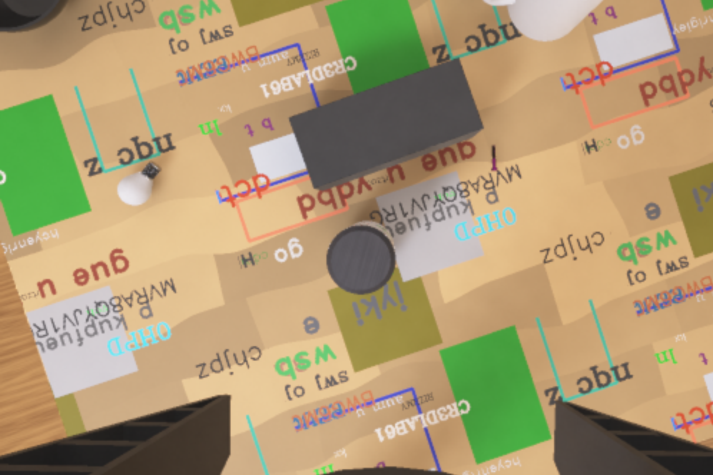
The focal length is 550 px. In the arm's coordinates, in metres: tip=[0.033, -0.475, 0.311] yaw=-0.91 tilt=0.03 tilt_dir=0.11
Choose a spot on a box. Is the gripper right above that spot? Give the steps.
Box: at (387, 125)
Spot straight below the gripper: (389, 273)
Offset right in the image ≈ -0.004 m
Offset up in the image ≈ 0.122 m
Image right, in the arm's axes = (cos(yaw), sin(yaw)) = (cos(-0.91), sin(-0.91)) = (0.614, -0.790)
Image up, in the arm's axes = (-sin(yaw), cos(yaw)) = (0.790, 0.614)
Move = offset right × image right + offset up × image up = -0.004 × (0.614, -0.790) + 0.122 × (0.790, 0.614) = (0.094, 0.078) m
Goal = tip + move = (0.033, -0.475) + (0.094, 0.078) = (0.127, -0.397) m
Distance to move = √(0.094² + 0.078²) = 0.122 m
Lined up (within 0.02 m)? 0.122 ≥ 0.02, so no
